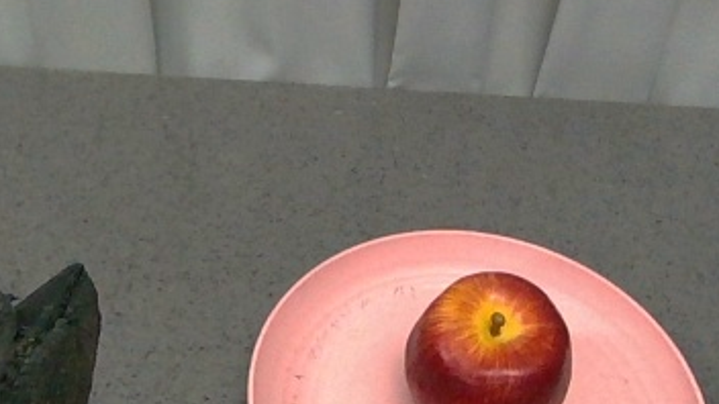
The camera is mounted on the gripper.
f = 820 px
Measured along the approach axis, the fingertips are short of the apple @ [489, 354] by 19.3 centimeters.
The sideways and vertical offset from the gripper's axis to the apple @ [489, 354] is 5.3 centimeters right and 20.0 centimeters down.
